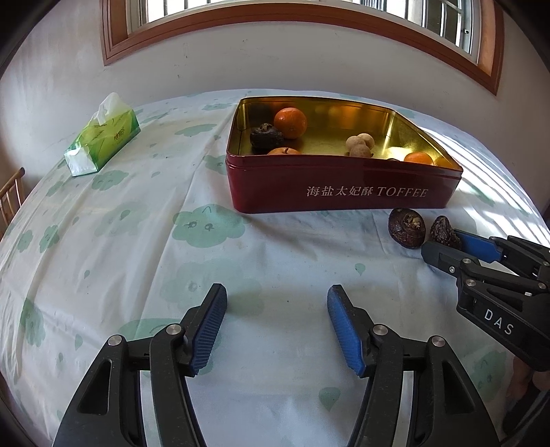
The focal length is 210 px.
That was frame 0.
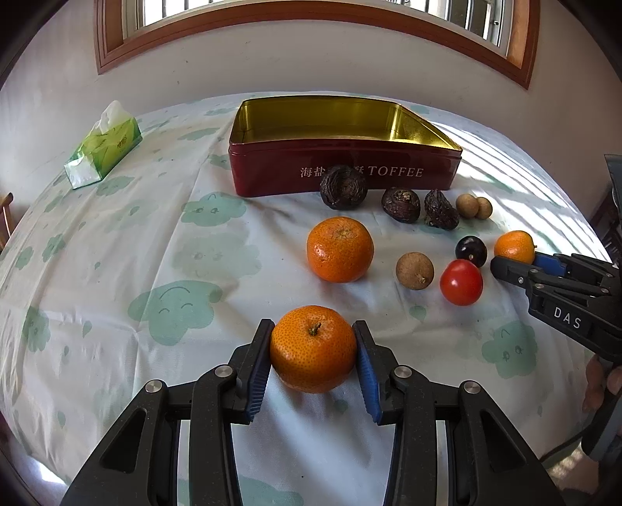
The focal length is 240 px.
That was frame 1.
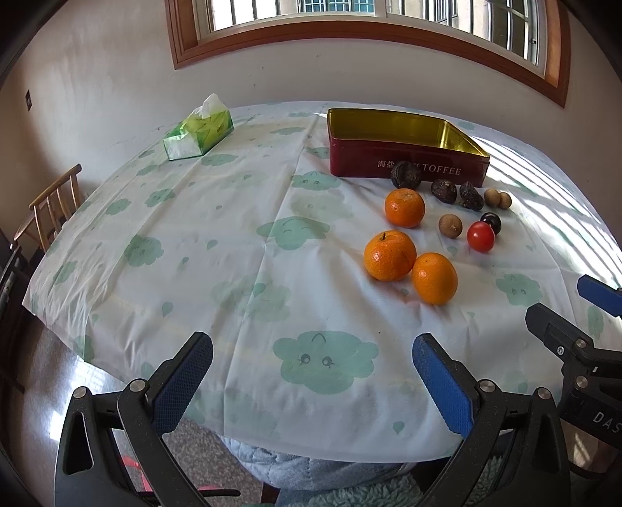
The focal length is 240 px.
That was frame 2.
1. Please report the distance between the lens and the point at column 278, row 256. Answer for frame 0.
~5.6 inches
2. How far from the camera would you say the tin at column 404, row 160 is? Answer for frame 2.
~10.4 inches
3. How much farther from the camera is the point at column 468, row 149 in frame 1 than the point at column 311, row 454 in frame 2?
8.8 inches
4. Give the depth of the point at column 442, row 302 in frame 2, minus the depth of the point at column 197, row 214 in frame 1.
-1.3 inches
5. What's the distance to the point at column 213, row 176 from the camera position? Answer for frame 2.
~12.5 inches
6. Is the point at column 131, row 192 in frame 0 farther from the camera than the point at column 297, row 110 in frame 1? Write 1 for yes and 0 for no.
0
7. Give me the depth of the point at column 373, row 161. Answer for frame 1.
~7.6 inches
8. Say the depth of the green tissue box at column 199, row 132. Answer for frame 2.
~13.8 inches
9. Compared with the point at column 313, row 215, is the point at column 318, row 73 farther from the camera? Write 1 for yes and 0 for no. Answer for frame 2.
1
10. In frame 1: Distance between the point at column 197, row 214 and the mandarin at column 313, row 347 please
~6.2 inches
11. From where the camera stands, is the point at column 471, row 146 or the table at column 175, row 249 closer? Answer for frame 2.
the table at column 175, row 249
